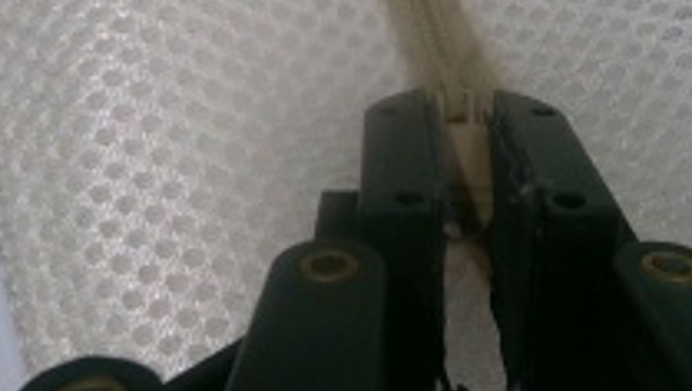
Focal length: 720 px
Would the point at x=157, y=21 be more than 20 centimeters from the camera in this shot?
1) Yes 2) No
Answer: 2)
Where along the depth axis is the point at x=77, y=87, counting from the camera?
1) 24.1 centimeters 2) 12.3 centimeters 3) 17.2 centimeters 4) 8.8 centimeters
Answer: 2)
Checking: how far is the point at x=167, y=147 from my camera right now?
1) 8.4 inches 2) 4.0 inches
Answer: 2)
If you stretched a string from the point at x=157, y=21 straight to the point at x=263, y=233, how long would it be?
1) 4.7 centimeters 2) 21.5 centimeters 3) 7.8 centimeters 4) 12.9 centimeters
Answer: 1)
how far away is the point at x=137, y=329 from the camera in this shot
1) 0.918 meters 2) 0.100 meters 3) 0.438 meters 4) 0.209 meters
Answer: 2)
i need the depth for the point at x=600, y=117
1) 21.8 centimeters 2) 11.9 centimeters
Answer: 2)
